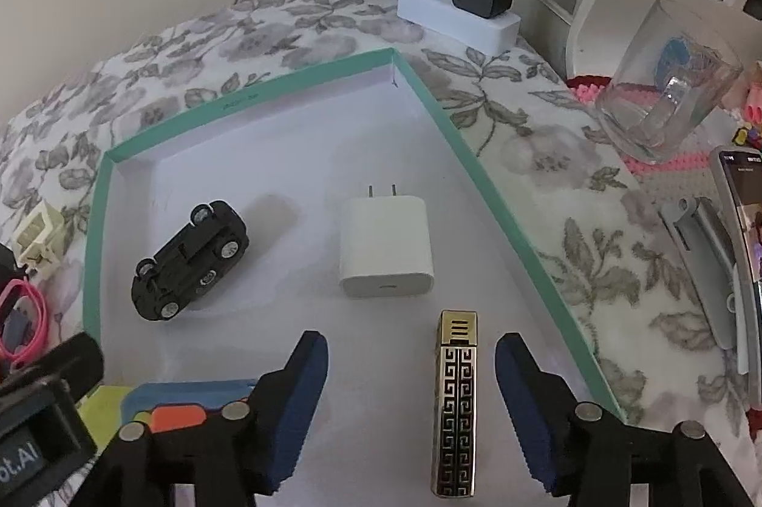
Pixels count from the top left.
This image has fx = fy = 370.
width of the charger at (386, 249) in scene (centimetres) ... 4.0
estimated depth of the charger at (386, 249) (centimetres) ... 16.6
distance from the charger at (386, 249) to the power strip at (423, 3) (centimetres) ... 26.2
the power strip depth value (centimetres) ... 29.7
